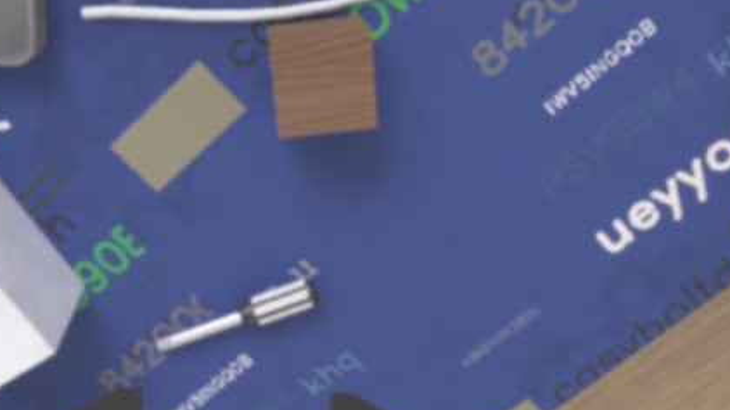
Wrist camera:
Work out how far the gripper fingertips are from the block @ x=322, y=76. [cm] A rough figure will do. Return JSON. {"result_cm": 25}
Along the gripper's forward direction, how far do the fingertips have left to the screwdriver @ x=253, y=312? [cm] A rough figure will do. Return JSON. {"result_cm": 28}
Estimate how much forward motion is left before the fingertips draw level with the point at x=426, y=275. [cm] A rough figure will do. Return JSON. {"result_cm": 29}
